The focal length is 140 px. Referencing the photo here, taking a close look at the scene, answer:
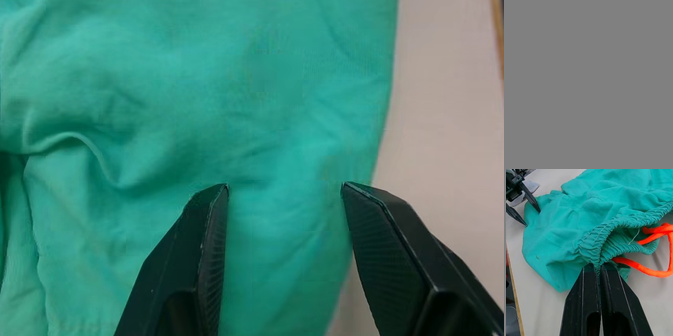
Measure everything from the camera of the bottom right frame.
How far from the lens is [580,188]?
263 mm

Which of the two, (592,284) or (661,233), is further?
(661,233)

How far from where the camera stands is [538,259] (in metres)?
0.187

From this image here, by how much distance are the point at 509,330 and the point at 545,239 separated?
0.265m

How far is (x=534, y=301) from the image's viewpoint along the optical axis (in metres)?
0.181

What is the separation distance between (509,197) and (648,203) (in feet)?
0.932

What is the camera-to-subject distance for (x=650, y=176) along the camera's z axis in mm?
187

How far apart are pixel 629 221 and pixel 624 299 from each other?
62mm

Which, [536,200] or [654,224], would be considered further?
[536,200]

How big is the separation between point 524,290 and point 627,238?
16.7 cm

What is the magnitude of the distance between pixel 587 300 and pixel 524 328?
144mm

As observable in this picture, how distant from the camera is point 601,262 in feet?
0.297

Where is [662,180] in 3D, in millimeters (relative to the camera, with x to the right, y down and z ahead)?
(98, -97, 181)

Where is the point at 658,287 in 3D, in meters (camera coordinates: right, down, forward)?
(0.066, 0.033, 0.130)

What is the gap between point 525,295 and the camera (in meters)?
0.191

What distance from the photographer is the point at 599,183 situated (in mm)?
231

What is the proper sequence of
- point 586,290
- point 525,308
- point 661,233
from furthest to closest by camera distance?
point 525,308, point 661,233, point 586,290

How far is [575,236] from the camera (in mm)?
172

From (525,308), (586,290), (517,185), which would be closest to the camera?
(586,290)

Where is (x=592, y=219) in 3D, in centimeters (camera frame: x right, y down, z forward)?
(0.4, -4.4, 18.1)

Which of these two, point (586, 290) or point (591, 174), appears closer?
point (586, 290)

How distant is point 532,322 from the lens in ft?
0.534

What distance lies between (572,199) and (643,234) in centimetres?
16.9
